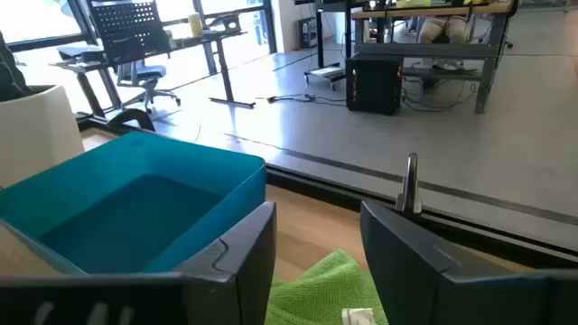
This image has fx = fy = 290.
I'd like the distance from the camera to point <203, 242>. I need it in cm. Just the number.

26.8

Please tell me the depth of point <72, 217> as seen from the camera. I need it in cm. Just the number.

38.6

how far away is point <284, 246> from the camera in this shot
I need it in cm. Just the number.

30.5

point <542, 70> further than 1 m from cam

Yes.

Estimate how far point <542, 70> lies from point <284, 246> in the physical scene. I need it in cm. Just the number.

421.3

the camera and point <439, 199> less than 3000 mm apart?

Yes.

